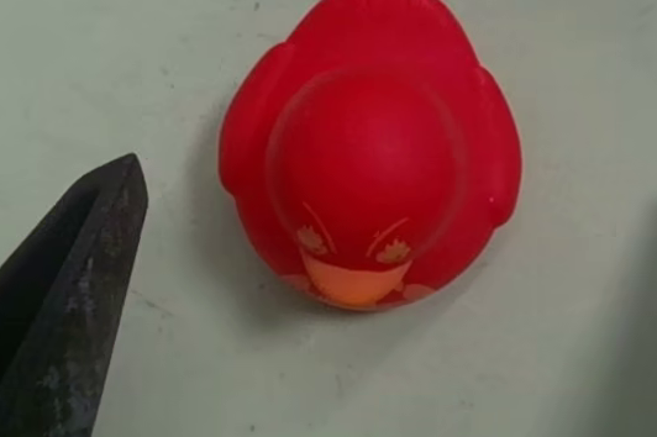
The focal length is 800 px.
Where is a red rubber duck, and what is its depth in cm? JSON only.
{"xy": [371, 147], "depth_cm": 9.6}
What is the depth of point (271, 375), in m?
0.129
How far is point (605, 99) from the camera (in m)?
0.144
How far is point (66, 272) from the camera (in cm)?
9.3
